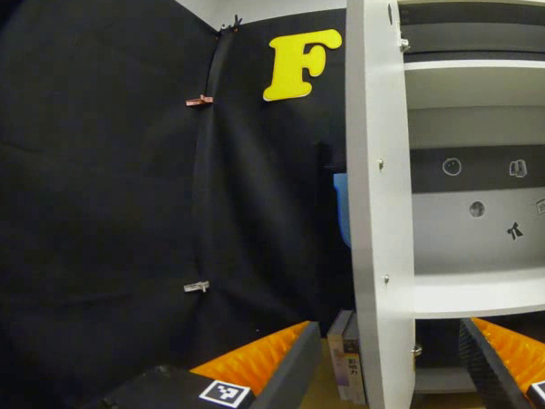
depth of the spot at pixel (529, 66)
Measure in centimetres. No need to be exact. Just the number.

28

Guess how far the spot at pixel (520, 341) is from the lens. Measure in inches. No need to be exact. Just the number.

3

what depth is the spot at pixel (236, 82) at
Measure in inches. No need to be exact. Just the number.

40

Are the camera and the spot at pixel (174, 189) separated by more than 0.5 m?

Yes

